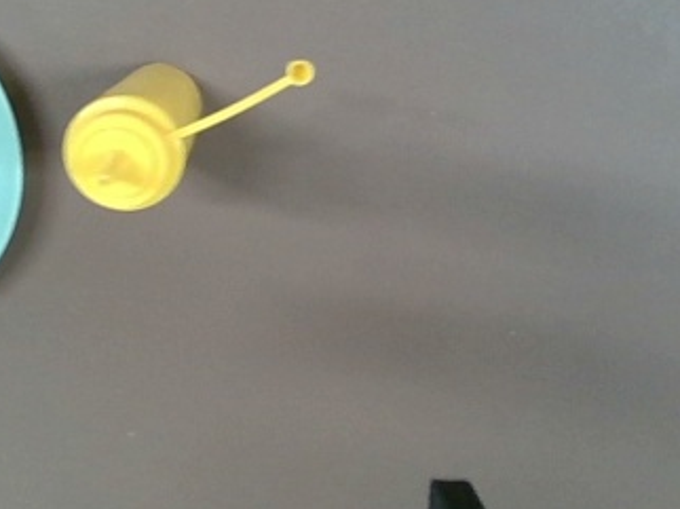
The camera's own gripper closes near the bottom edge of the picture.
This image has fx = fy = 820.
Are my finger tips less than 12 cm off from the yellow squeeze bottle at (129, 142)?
No.
